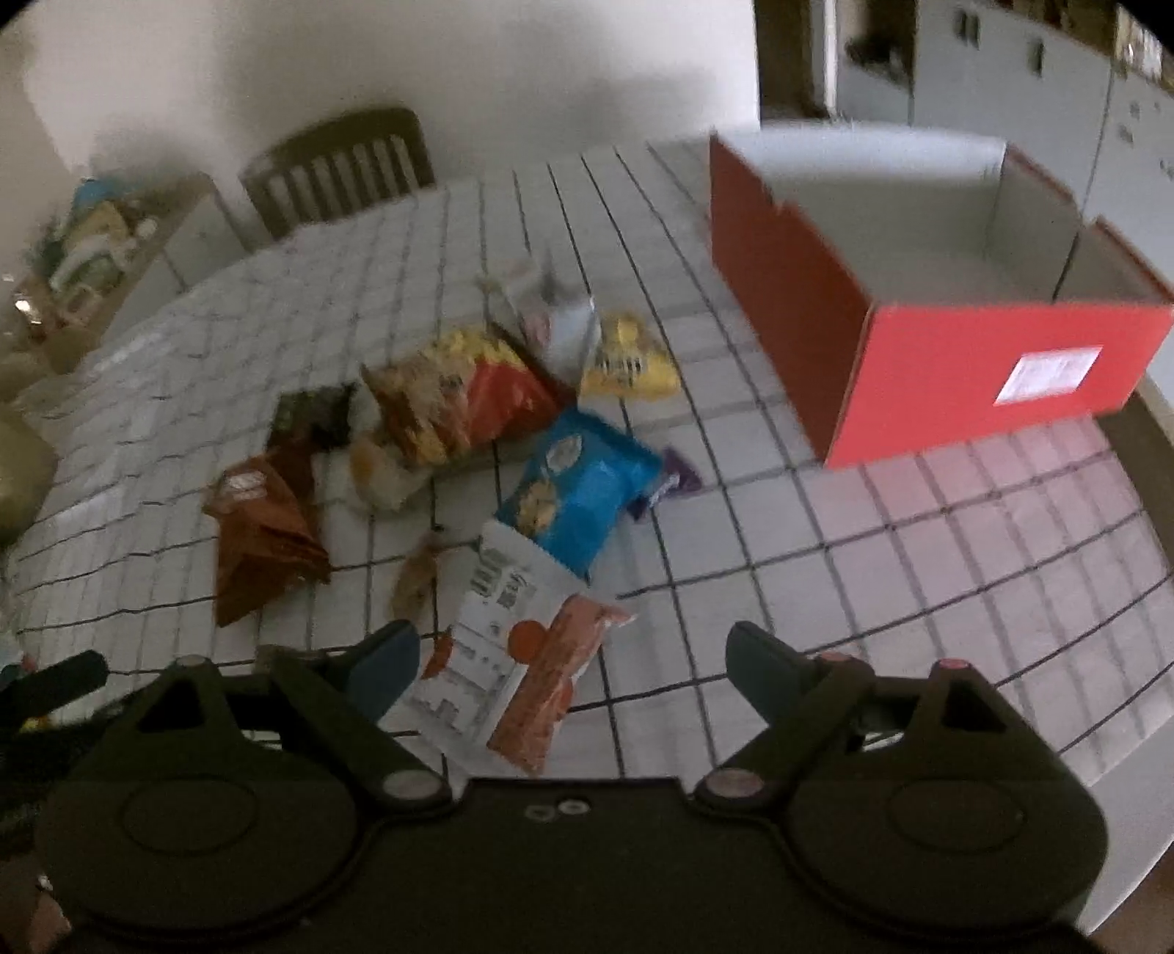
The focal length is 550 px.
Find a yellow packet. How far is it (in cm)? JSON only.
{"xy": [629, 362], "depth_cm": 29.4}
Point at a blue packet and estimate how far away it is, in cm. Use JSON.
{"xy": [585, 472], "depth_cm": 23.8}
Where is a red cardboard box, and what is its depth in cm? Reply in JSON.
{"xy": [915, 319], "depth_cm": 17.4}
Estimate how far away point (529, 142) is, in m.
1.03
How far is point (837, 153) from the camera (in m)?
0.30
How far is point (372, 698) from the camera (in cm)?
10.2
